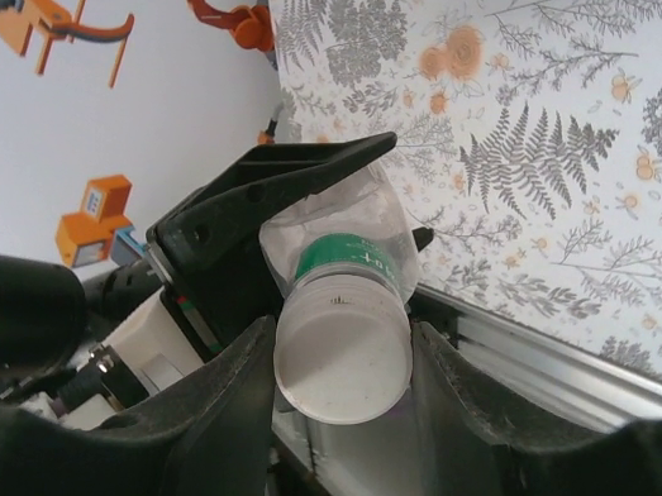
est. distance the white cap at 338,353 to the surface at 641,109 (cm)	32
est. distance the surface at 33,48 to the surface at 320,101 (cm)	37
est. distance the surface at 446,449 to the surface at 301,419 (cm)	107
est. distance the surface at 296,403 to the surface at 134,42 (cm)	70
